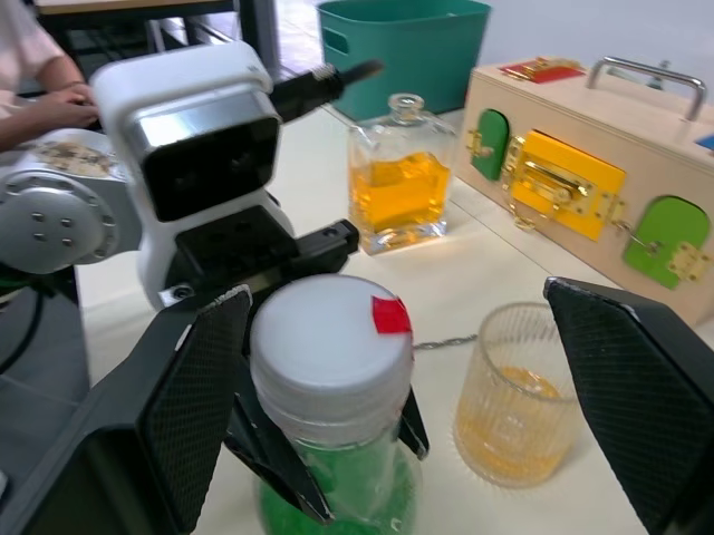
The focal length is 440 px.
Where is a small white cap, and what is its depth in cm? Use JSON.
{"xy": [330, 378], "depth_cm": 9.3}
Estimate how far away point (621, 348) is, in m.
0.074
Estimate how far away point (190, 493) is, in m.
0.069
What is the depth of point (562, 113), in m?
0.394
